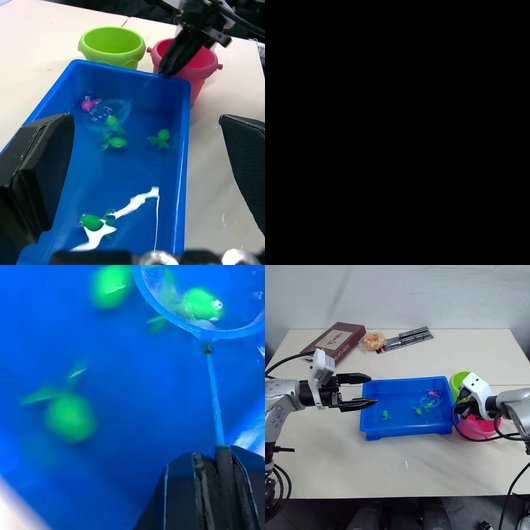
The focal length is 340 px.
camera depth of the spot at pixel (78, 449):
159 millimetres
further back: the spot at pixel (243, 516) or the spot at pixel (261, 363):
the spot at pixel (261, 363)
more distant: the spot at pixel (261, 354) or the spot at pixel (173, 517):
the spot at pixel (261, 354)
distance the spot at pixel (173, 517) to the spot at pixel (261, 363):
128 millimetres
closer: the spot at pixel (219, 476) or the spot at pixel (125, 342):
the spot at pixel (219, 476)
